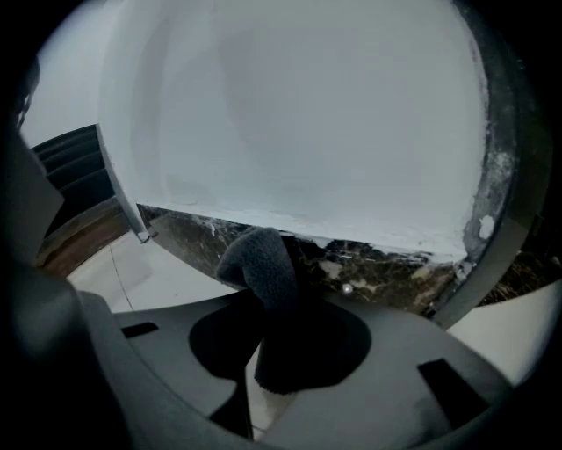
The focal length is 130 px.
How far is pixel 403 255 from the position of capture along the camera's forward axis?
0.070m

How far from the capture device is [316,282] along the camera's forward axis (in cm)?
11.3

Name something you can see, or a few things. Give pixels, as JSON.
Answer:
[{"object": "white wall", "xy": [307, 114]}, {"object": "dark marbled baseboard", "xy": [378, 268]}, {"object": "dark grey cloth", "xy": [259, 264]}]

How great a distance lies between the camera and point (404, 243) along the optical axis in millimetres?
69
